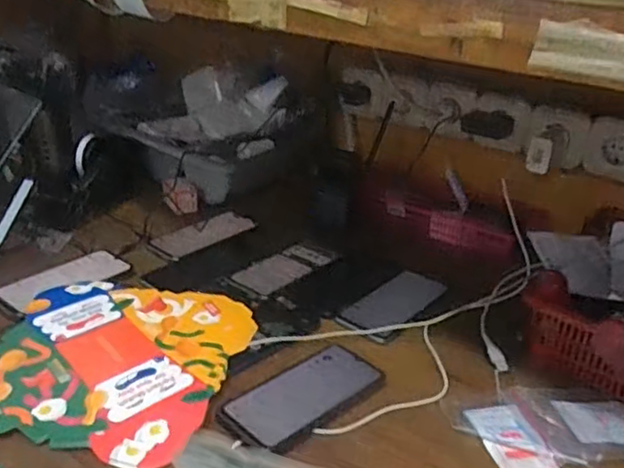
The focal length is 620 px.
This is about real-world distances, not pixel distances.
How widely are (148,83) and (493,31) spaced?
810mm

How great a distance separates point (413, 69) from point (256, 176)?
0.312m

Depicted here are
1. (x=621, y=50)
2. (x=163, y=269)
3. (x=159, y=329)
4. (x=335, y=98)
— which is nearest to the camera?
(x=621, y=50)

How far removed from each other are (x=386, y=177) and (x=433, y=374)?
397 mm

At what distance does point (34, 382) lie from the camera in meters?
0.619

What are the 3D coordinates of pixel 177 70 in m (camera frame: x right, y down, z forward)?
(-0.249, -0.303, 1.142)

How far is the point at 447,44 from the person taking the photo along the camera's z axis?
530 mm

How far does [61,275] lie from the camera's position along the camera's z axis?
0.828 m

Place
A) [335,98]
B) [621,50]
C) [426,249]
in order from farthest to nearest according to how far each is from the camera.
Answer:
[335,98] → [426,249] → [621,50]

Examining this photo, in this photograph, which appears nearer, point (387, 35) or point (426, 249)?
point (387, 35)

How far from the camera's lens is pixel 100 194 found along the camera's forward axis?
98.5 centimetres

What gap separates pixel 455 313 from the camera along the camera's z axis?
0.756 meters

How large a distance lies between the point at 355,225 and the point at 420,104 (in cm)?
21.3

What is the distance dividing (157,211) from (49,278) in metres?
0.228

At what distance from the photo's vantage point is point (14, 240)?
873 millimetres

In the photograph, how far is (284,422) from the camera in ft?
1.948

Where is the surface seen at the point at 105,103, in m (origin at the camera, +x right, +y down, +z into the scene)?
(-0.390, -0.247, 1.165)

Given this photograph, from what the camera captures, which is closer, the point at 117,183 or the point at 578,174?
the point at 578,174

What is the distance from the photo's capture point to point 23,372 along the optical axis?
63.0cm

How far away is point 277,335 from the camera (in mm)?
719

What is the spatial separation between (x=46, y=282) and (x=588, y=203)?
742 millimetres

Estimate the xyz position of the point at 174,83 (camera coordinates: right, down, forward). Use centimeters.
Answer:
(-25.6, -28.0, 115.2)

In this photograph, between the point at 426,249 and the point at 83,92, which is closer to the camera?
the point at 426,249
